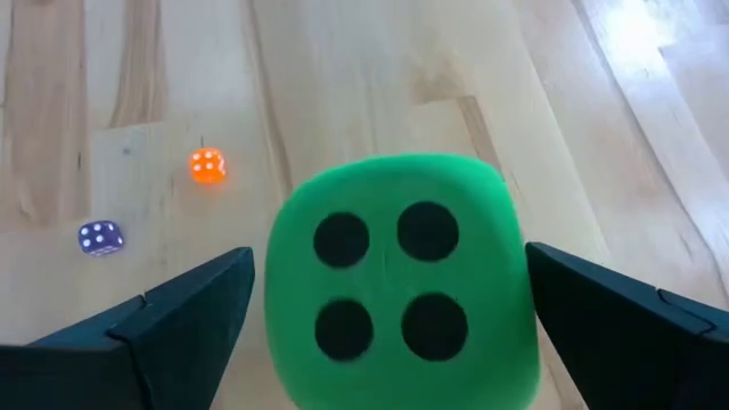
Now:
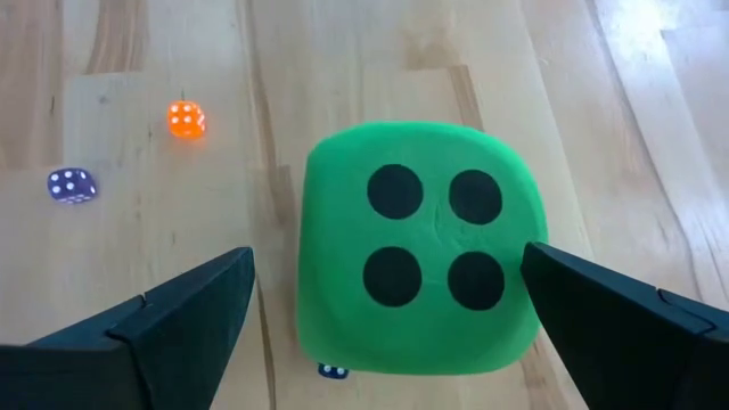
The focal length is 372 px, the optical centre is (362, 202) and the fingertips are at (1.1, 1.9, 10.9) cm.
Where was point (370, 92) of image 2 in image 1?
[383, 128]
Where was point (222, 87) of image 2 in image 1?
[240, 131]
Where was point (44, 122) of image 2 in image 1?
[72, 178]
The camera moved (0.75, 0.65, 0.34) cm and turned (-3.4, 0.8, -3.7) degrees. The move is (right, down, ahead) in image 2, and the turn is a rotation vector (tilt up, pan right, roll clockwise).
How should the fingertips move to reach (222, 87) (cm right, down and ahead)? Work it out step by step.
Match in image 1: (240, 131)
Lens distortion: small
Corrected for the turn = (240, 131) rotated by (3.4, -0.8, 3.7) degrees = (238, 99)
Parallax in x = 238 - 222 = 16 px
Pixels from centre = 238 - 362 = -124 px
Depth = (focal length · move right - pixels from centre · move ahead) / parallax = (372 · 0.75 - (-124) · 0.34) / 16 = (279 - (-42.16)) / 16 = 321.16 / 16 = 20.1 cm
Right of the camera = (x - centre x) · depth / focal length = (222 - 362) · 20.1 / 372 = -7.6 cm
Down from the camera = (y - centre y) · depth / focal length = (87 - 202) · 20.1 / 372 = -6.2 cm
Offset = (right, down, depth) - fingertips = (-7.6, -6.2, 20.1) - (1.1, 1.9, 10.9) = (-8.7, -8.1, 9.2) cm
Between the fingers? no
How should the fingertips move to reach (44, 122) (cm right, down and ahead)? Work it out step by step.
Match in image 1: (72, 178)
Lens distortion: small
Corrected for the turn = (72, 178) rotated by (3.4, -0.8, 3.7) degrees = (64, 136)
Parallax in x = 64 - 44 = 20 px
Pixels from centre = 64 - 362 = -298 px
Depth = (focal length · move right - pixels from centre · move ahead) / parallax = (372 · 0.75 - (-298) · 0.34) / 20 = (279 - (-101.32)) / 20 = 380.32 / 20 = 19.0 cm
Right of the camera ≈ -16.5 cm
Down from the camera ≈ -4.1 cm
Offset = (right, down, depth) - fingertips = (-16.5, -4.1, 19.0) - (1.1, 1.9, 10.9) = (-17.6, -6.0, 8.1) cm
Between the fingers? no
